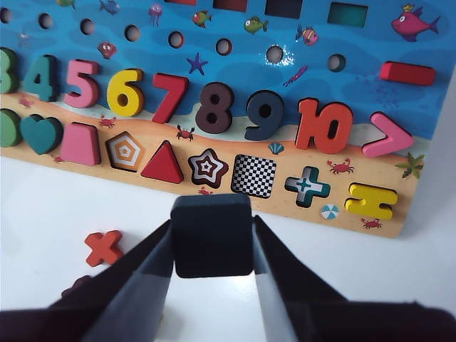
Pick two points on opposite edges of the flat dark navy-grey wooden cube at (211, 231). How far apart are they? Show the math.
Physical size ≈ 2.9 cm
Opposite edges: (210, 195), (214, 276)
Apparent size = √((214 - 210)² + (276 - 195)²) = 81 px
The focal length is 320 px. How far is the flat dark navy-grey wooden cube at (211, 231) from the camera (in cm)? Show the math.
Distance = focal length × physical size / apparent size = 320 × 2.9 / 81 = 11.5 cm
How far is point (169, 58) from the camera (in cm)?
25.2
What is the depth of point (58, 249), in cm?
29.3
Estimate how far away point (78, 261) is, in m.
0.290
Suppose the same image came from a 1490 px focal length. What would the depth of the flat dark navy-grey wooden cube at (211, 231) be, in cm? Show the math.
Distance = focal length × physical size / apparent size = 1490 × 2.9 / 81 = 53.3 cm
